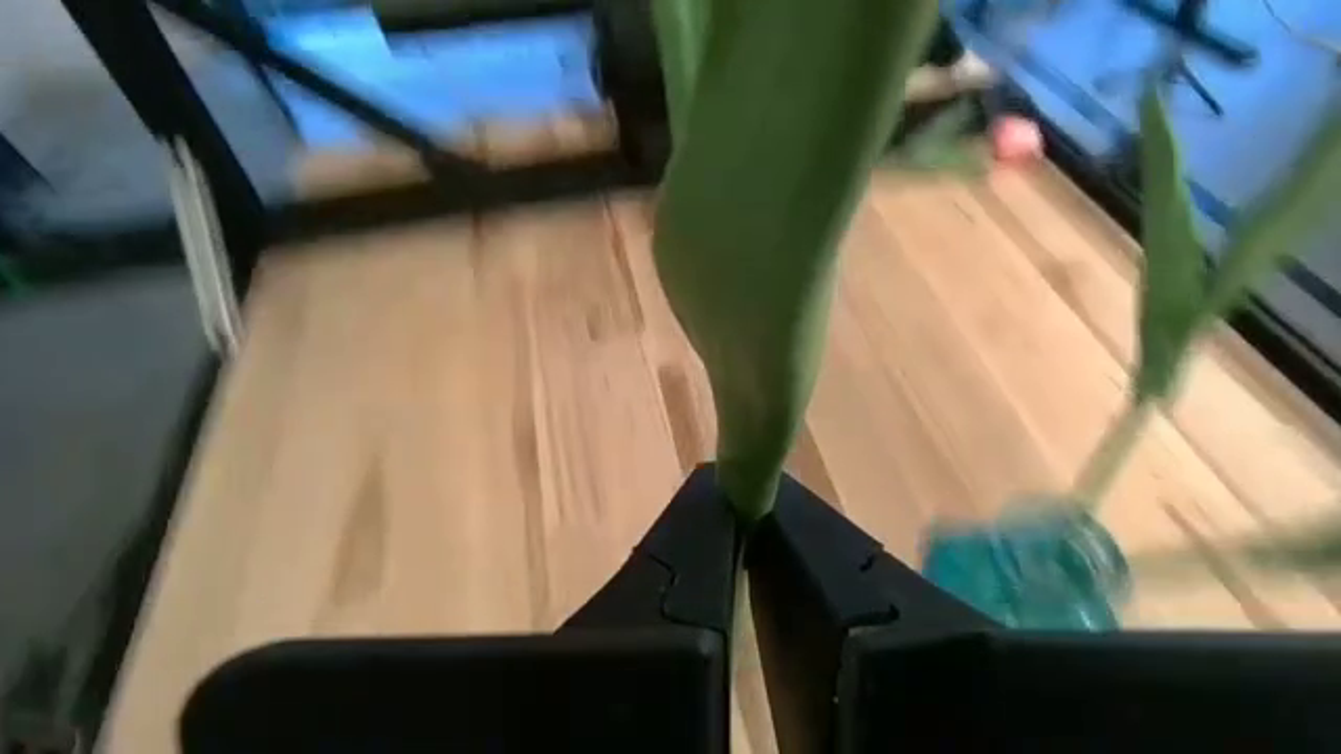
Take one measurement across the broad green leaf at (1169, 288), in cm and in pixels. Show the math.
Real span ≈ 8.0 cm
Edges: (1167, 397), (1173, 137)
Apparent span = √((1173 - 1167)² + (397 - 137)²) = 260 px
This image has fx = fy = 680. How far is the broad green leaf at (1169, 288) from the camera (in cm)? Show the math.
Depth = focal length · real span / apparent span = 680 · 8.0 / 260 = 20.9 cm
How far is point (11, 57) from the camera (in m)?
2.82
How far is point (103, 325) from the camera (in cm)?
55.3
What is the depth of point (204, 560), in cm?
40.2
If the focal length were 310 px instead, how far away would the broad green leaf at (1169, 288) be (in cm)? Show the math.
Depth = focal length · real span / apparent span = 310 · 8.0 / 260 = 9.5 cm
